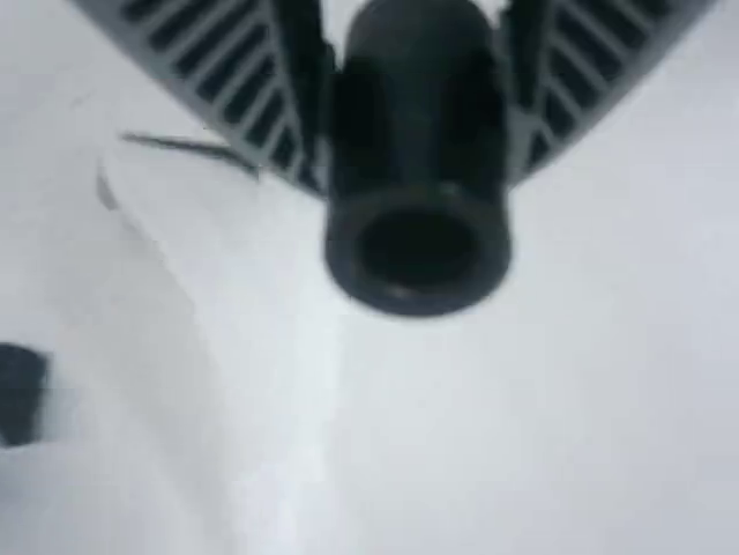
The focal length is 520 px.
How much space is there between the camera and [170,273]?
0.23 metres

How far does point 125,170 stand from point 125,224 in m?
0.02

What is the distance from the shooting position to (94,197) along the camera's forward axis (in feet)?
0.72

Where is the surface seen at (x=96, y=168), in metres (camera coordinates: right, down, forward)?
(-0.118, -0.045, 0.216)

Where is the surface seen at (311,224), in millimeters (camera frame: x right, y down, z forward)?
(-31, -23, 227)

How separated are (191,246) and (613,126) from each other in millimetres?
184

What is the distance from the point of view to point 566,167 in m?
0.21

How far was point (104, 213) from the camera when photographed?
0.734 ft

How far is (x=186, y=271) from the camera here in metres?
0.23

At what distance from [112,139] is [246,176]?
0.177ft

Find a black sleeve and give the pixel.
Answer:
(415, 185)

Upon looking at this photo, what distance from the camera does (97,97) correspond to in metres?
0.20

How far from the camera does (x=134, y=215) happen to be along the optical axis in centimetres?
22.4

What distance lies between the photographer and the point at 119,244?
0.753ft
